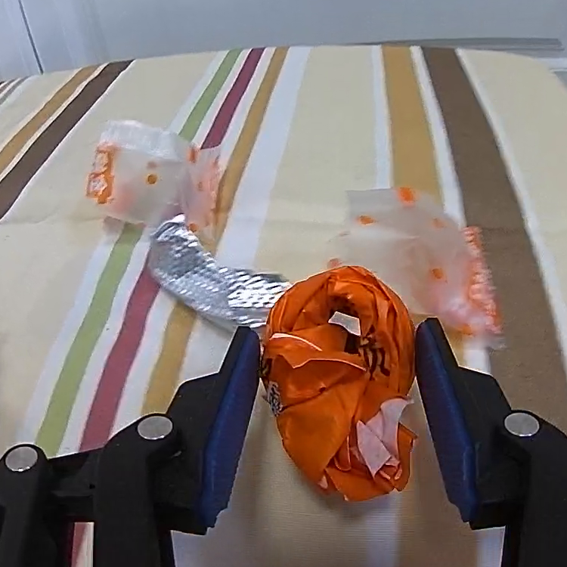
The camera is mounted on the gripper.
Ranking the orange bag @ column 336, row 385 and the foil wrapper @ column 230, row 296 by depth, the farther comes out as the foil wrapper.
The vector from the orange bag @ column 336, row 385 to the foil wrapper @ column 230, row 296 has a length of 7 cm.
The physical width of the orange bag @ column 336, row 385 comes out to 4 cm.
